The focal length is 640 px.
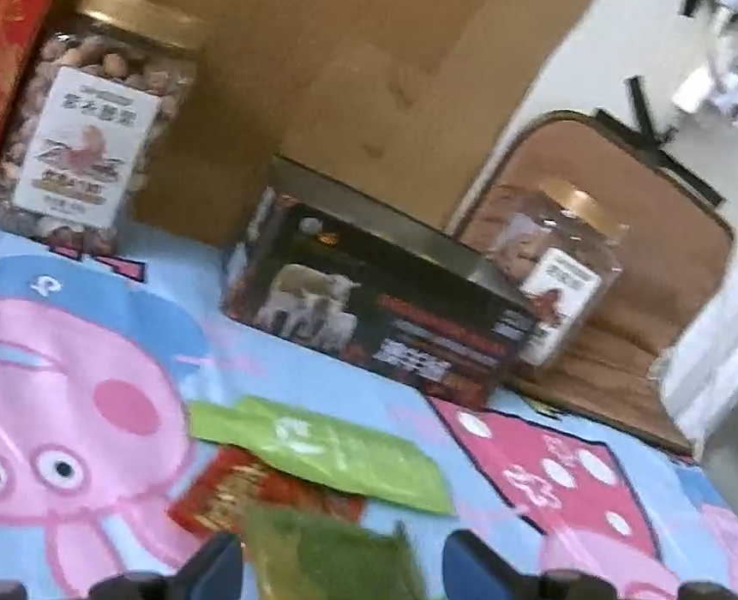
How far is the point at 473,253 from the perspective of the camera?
0.509 meters

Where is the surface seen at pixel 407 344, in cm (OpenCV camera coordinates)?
(2.5, 2.8, 40.9)

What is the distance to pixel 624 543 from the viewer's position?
38.5 centimetres

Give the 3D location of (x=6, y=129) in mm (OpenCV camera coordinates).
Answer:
(-206, -106, 319)

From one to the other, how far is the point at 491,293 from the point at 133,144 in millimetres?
237

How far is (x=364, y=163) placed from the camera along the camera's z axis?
1.771 feet

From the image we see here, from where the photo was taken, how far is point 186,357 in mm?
316

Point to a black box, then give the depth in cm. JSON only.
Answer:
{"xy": [381, 314], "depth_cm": 39.6}

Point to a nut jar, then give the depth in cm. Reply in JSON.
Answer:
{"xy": [93, 119], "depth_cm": 32.0}

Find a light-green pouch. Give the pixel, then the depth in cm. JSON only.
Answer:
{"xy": [327, 447], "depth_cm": 29.5}

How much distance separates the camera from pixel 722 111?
529 mm

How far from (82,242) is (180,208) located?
0.438 ft

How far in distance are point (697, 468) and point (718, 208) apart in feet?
0.989

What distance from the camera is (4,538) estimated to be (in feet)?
0.558

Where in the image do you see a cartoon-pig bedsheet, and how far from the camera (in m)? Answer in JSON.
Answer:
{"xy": [11, 407], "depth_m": 0.220}

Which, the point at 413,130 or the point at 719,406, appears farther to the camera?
the point at 719,406

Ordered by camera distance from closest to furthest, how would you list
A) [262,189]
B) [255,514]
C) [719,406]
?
[255,514] < [262,189] < [719,406]

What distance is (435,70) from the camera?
511 mm

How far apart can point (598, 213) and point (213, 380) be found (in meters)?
0.351

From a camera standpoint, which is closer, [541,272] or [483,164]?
[541,272]

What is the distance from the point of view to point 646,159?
1.948 feet
